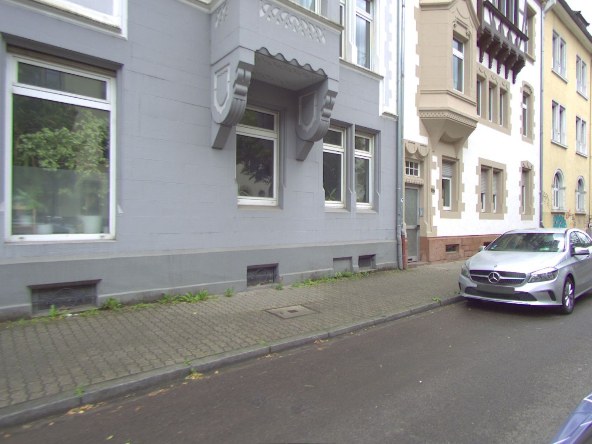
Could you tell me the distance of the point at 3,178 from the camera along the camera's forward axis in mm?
4985

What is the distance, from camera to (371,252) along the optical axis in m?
9.49

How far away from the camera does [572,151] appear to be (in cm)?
2088

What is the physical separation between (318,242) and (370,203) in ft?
7.83

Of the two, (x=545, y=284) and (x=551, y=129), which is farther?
(x=551, y=129)

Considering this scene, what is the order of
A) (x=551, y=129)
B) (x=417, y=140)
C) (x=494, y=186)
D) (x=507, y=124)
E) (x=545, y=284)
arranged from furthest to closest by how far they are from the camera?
1. (x=551, y=129)
2. (x=507, y=124)
3. (x=494, y=186)
4. (x=417, y=140)
5. (x=545, y=284)

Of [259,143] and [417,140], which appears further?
[417,140]

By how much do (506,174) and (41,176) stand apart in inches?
621

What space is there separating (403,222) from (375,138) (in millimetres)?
2462

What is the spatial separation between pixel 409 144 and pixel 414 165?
89 centimetres

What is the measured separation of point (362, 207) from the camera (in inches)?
383

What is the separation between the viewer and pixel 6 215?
5.07 meters

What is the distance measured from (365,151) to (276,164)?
2.96 metres

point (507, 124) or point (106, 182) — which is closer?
point (106, 182)

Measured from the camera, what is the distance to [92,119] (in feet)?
19.0

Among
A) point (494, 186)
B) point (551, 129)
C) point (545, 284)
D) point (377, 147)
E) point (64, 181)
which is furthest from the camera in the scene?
point (551, 129)

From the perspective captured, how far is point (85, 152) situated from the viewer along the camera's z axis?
227 inches

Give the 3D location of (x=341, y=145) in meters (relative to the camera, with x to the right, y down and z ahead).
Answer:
(1.15, -1.86, 9.18)

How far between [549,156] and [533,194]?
2808mm

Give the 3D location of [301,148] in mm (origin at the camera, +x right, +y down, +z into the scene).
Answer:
(123, -1510, 7819)

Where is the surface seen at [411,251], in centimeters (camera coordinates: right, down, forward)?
(354, 86, 1121)

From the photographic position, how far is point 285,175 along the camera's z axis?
7829 millimetres

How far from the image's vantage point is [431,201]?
11.4m
